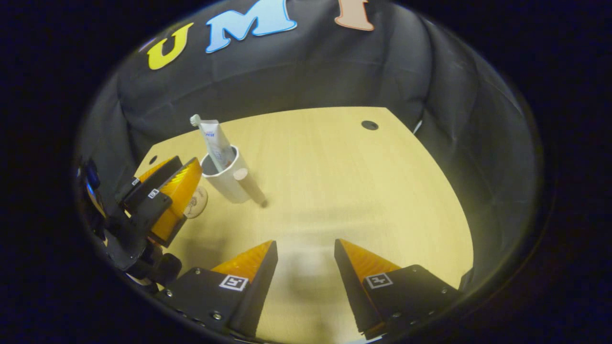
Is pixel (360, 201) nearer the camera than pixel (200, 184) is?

Yes

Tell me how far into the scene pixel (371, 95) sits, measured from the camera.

49.4 cm

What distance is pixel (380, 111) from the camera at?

48.3 cm

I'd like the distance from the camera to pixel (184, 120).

48.3 cm

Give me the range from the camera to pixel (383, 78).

42.1 cm

